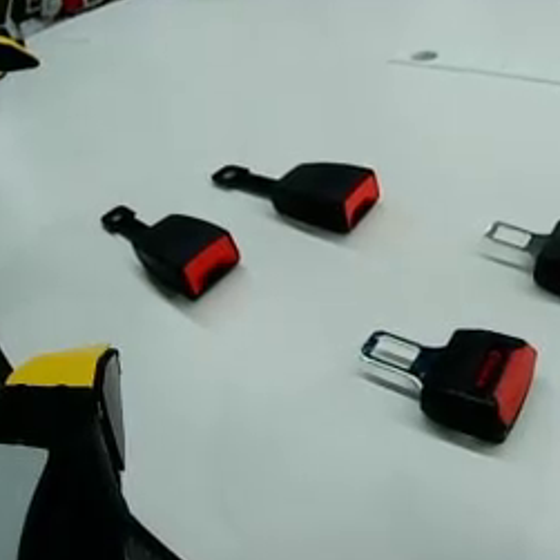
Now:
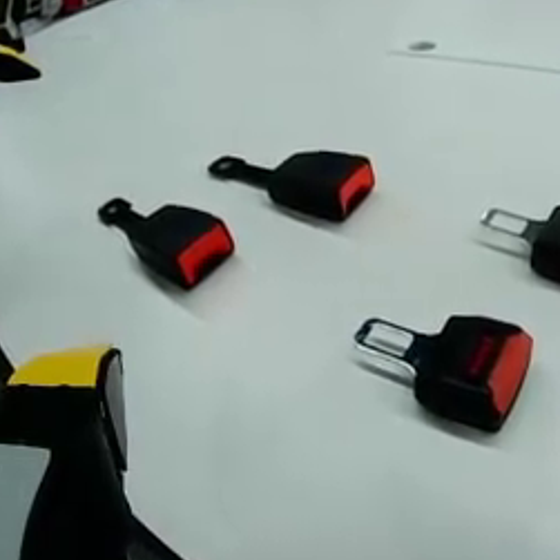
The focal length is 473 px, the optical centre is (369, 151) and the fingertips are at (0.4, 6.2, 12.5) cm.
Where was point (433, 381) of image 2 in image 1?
[439, 393]
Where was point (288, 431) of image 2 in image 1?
[295, 441]
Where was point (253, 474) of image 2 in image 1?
[259, 483]
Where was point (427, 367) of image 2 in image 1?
[433, 379]
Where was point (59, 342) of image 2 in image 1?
[57, 343]
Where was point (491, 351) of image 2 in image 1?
[497, 364]
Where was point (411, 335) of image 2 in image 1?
[417, 348]
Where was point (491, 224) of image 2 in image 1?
[495, 237]
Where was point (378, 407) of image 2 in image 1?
[382, 417]
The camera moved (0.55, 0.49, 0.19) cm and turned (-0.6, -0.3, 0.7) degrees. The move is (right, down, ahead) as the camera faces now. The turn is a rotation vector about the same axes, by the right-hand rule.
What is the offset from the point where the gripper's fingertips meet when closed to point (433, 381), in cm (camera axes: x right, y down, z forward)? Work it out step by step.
Same point in image 1: (439, 393)
Lens distortion: too large to triangulate
Depth ≈ 19.5 cm
Right of the camera ≈ 2.9 cm
Down from the camera ≈ 10.4 cm
Offset = (right, down, depth) - fingertips = (2.9, 10.4, 19.5) - (0.4, 6.2, 12.5) = (2.5, 4.2, 7.0) cm
Between the fingers? no
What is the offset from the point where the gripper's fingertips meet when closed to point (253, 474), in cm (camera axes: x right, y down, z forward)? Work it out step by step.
Same point in image 1: (259, 483)
Lens distortion: too large to triangulate
Depth ≈ 17.8 cm
Right of the camera ≈ -5.4 cm
Down from the camera ≈ 15.0 cm
Offset = (right, down, depth) - fingertips = (-5.4, 15.0, 17.8) - (0.4, 6.2, 12.5) = (-5.8, 8.8, 5.3) cm
Between the fingers? no
